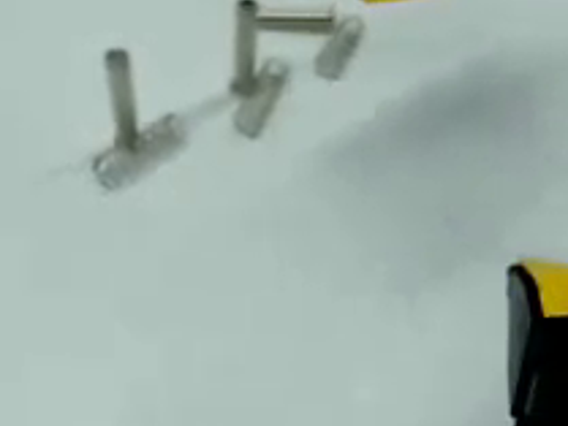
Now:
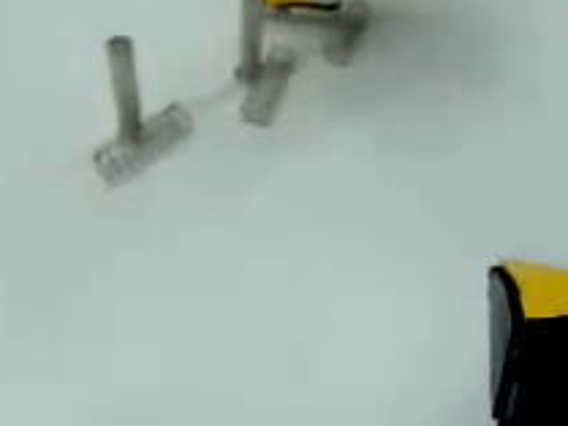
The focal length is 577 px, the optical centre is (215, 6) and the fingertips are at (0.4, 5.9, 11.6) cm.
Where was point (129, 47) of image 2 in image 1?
[126, 59]
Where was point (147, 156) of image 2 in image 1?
[142, 163]
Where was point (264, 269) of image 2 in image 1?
[254, 274]
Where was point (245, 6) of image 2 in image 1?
[240, 20]
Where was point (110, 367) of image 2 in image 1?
[101, 365]
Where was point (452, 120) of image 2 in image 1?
[443, 133]
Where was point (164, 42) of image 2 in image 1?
[161, 54]
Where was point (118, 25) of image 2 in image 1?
[117, 38]
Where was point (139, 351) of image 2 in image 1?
[131, 350]
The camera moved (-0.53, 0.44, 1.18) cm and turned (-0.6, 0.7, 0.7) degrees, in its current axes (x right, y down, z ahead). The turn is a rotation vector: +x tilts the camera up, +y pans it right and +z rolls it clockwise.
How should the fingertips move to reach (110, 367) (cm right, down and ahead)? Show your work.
Same point in image 1: (101, 365)
Lens distortion: too large to triangulate
Depth by eye: about 18.0 cm
Right of the camera: about -3.9 cm
Down from the camera: about 13.3 cm
From the fingertips = (right, down, depth) - fingertips = (-3.9, 13.3, 18.0) - (0.4, 5.9, 11.6) = (-4.3, 7.4, 6.4) cm
Would the fingertips close on that exact spot? no
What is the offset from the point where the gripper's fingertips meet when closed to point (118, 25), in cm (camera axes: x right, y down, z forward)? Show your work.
Same point in image 1: (117, 38)
Lens distortion: small
With the camera's turn undone = (117, 38) rotated by (0.6, -0.7, -0.7) degrees = (110, 33)
Disparity in x = 110 - 118 = -8 px, too small to triangulate
Depth by eye: about 36.6 cm
Right of the camera = (x - centre x) * depth / focal length = (118 - 215) * 36.6 / 577 = -6.2 cm
Down from the camera = (y - centre y) * depth / focal length = (25 - 6) * 36.6 / 577 = 1.2 cm
From the fingertips = (right, down, depth) - fingertips = (-6.2, 1.2, 36.6) - (0.4, 5.9, 11.6) = (-6.6, -4.7, 25.0) cm
Would the fingertips close on that exact spot? no
